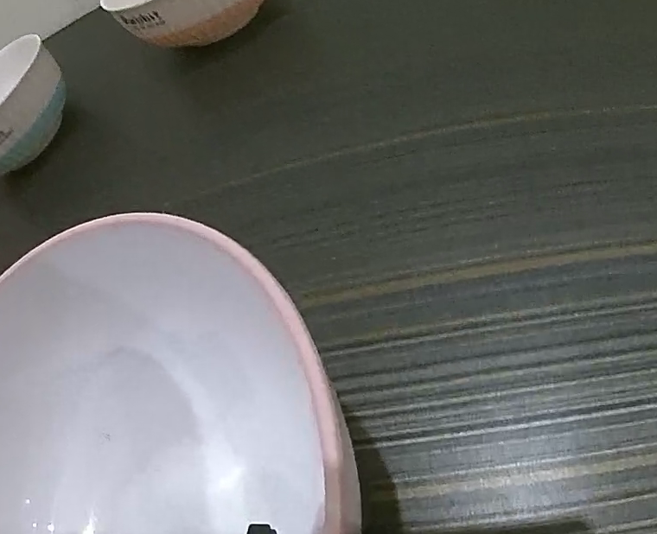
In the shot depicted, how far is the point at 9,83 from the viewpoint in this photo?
348 millimetres

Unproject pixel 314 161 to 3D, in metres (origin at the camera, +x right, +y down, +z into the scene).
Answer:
(-0.006, -0.051, 0.251)

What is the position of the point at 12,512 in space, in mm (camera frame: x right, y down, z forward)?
(-112, 80, 149)

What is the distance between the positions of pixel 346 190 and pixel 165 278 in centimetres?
11.4

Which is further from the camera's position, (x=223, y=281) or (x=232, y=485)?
(x=232, y=485)

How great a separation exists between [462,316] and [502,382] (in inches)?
1.15

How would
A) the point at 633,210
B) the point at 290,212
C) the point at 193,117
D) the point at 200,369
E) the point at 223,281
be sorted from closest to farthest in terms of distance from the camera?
the point at 223,281 → the point at 200,369 → the point at 633,210 → the point at 290,212 → the point at 193,117

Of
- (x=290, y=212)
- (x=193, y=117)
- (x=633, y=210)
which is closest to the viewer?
(x=633, y=210)

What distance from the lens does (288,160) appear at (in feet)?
0.841

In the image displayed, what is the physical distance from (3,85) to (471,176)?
13.80 inches

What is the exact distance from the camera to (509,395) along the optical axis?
168 mm

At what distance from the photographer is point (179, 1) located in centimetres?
28.4

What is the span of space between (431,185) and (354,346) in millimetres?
78

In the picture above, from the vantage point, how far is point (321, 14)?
12.52 inches

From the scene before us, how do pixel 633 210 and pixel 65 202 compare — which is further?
pixel 65 202

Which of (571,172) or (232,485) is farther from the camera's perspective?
(571,172)

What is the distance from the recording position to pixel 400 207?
0.222m

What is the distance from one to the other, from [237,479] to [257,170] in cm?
15.5

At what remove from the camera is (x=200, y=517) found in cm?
15.3

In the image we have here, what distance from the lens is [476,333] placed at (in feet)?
0.605

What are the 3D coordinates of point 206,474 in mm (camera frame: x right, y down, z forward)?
(-39, 65, 157)

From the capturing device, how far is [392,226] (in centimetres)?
21.9

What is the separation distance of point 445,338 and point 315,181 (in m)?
0.098
